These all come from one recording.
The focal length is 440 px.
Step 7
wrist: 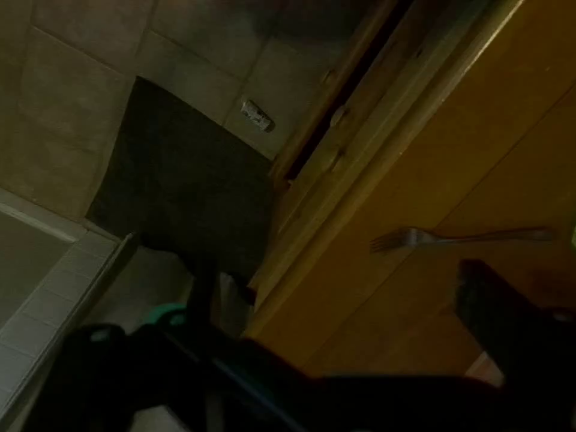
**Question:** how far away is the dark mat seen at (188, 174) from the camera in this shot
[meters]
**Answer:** 1.42 m.

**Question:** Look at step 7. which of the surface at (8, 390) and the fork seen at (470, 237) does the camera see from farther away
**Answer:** The surface at (8, 390).

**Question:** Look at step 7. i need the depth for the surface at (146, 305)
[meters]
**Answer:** 1.29 m.

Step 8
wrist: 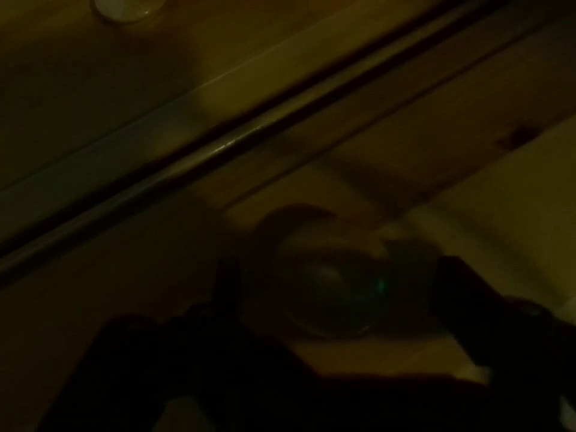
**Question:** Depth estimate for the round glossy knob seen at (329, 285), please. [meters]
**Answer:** 0.16 m.

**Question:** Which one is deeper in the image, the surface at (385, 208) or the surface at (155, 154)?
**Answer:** The surface at (155, 154).

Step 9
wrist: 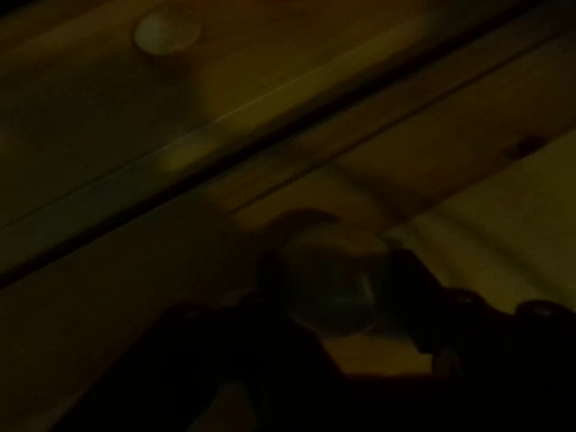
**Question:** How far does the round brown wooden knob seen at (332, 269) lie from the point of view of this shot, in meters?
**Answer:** 0.17 m.

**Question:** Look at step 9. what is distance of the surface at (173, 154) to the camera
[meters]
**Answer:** 0.26 m.

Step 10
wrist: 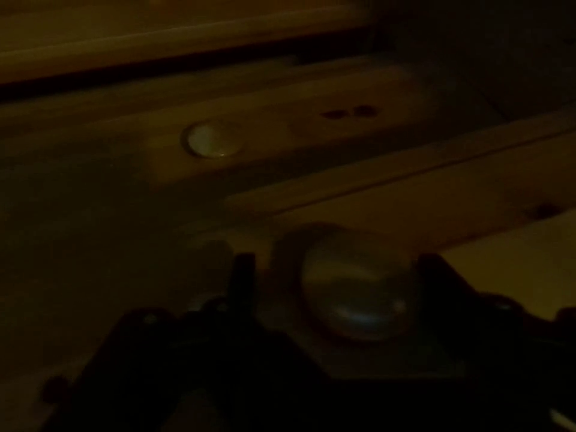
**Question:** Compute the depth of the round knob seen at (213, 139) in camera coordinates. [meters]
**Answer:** 0.36 m.

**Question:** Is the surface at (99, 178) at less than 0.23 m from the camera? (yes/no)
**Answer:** No.

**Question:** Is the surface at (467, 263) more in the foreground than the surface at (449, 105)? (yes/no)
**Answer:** Yes.

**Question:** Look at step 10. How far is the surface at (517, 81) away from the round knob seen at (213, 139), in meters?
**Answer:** 0.35 m.

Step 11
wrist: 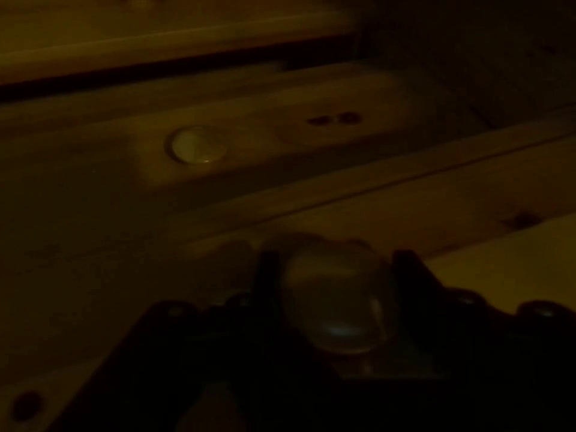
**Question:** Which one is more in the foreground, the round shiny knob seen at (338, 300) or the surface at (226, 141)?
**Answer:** The round shiny knob seen at (338, 300).

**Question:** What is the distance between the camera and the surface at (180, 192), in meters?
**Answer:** 0.33 m.

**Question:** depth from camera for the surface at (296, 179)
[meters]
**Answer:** 0.36 m.

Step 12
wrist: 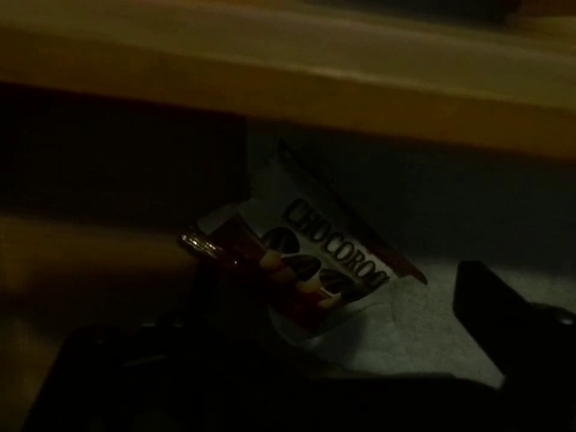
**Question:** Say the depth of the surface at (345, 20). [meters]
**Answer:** 0.10 m.

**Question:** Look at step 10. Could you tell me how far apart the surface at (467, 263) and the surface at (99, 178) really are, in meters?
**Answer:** 0.27 m.

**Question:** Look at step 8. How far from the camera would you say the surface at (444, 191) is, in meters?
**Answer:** 0.19 m.

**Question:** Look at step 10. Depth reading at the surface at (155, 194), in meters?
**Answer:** 0.33 m.

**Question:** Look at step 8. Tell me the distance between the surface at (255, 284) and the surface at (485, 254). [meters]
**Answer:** 0.09 m.

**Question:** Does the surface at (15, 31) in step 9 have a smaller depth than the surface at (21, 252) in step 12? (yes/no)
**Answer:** No.

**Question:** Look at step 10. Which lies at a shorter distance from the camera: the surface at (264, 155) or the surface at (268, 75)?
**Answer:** The surface at (264, 155).

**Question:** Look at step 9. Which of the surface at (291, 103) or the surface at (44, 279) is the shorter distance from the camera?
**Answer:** The surface at (44, 279).

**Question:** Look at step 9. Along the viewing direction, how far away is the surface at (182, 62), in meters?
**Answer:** 0.29 m.

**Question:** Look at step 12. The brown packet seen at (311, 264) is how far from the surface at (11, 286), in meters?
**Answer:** 0.19 m.

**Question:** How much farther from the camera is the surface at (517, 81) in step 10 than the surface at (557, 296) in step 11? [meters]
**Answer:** 0.32 m.

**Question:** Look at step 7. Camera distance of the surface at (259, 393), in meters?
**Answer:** 0.08 m.

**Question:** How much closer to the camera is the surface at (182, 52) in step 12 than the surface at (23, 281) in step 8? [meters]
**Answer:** 0.11 m.

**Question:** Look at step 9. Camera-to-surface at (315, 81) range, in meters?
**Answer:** 0.27 m.

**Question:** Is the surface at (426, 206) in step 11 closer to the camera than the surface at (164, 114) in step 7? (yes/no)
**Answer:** Yes.

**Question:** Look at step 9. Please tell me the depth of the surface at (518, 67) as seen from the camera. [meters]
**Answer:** 0.26 m.

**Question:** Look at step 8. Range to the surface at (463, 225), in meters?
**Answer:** 0.18 m.

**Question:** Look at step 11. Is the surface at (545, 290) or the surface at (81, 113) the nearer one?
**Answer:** The surface at (545, 290).

